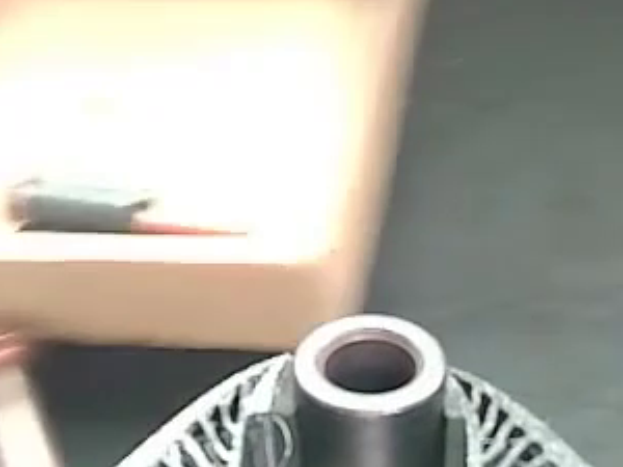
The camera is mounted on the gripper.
<question>What distance is the black sleeve at <366, 453> from the camera at in millimeters? Format: JSON</question>
<answer>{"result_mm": 113}</answer>
<question>How far away from the viewer does the surface at <283, 121> sit in millimeters? Format: JSON</question>
<answer>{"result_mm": 294}</answer>
<question>So how far away from us is the surface at <210, 5> in this picture in millimeters? Format: JSON</question>
<answer>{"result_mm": 335}</answer>
